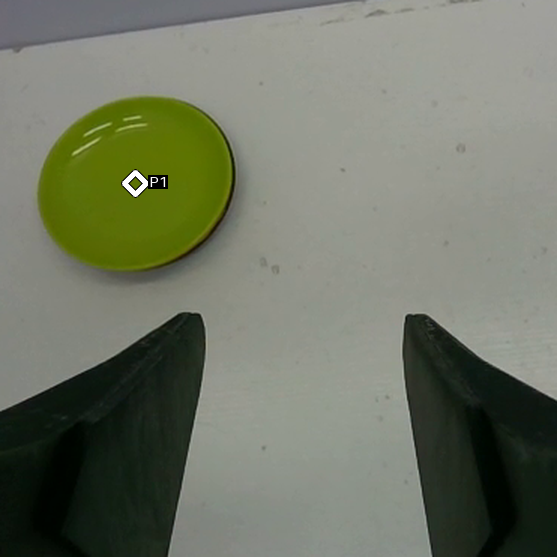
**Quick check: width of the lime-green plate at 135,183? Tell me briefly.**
The lime-green plate at 135,183: about 152 mm.

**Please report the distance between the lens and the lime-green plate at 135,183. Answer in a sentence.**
The camera is 466 mm from the lime-green plate at 135,183.

